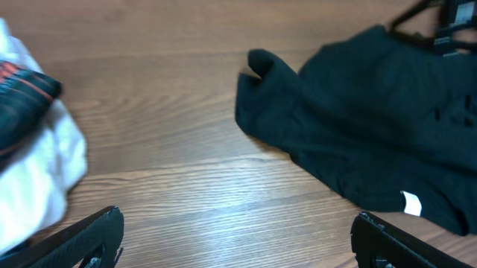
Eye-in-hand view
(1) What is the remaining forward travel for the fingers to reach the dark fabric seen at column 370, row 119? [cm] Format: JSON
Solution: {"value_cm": 33.3}
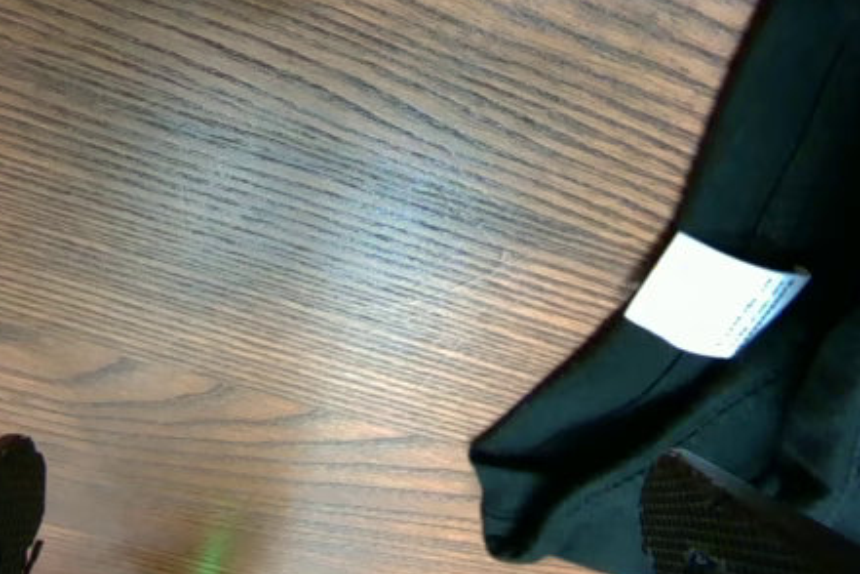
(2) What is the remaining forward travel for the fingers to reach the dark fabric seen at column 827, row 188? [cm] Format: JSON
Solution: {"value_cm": 5.8}
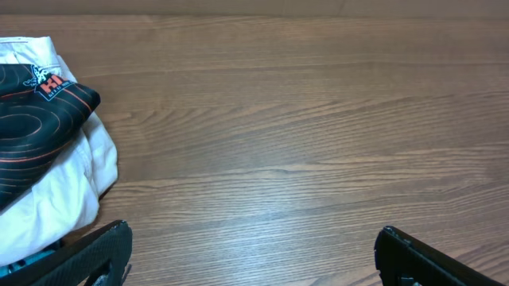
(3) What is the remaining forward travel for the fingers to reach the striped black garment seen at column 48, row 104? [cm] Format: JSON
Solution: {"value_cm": 20.8}
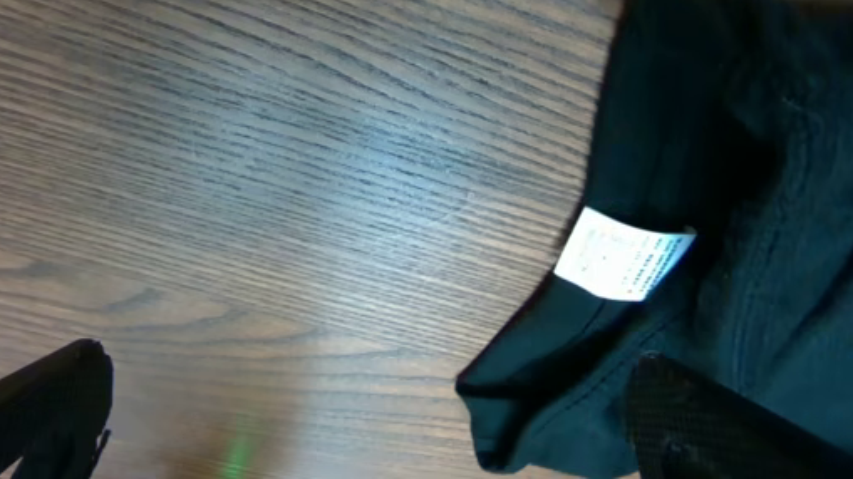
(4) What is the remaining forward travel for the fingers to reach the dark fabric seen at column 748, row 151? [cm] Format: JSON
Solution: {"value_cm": 6.1}
